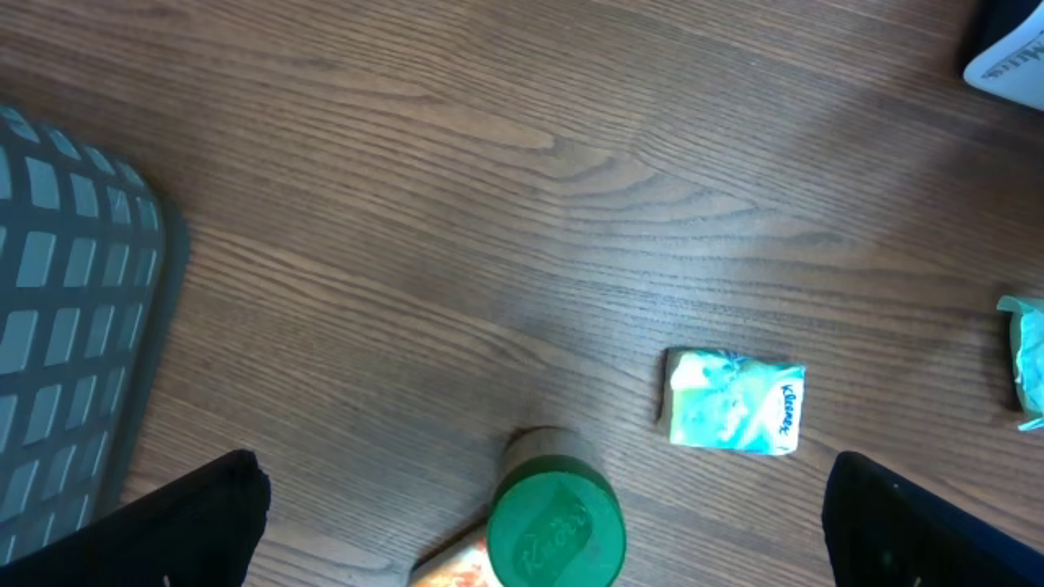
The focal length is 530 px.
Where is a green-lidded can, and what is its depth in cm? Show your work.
Location: (557, 532)
Opposite edges: (493, 507), (619, 507)
Size in pixels = 619 − 493 = 126 px
True size ≈ 5.7 cm
Distance = focal length × true size / size in pixels = 530 × 5.7 / 126 = 24.0 cm
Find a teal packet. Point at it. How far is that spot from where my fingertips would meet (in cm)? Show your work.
Where the fingertips would meet: pixel (518, 482), depth ≈ 9.5 cm
Teal packet: pixel (734, 397), depth ≈ 29.4 cm
Ahead = object depth − fingertip depth = 29.4 − 9.5 = 19.9 cm
Right of the fingertips ≈ 11.8 cm
Down from the fingertips ≈ 2.3 cm
Distance = √(ahead² + right² + down²) = √(19.9² + 11.8² + 2.3²) = 23.2 cm
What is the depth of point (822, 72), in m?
0.322
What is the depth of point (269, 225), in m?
0.331
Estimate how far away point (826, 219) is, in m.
0.321
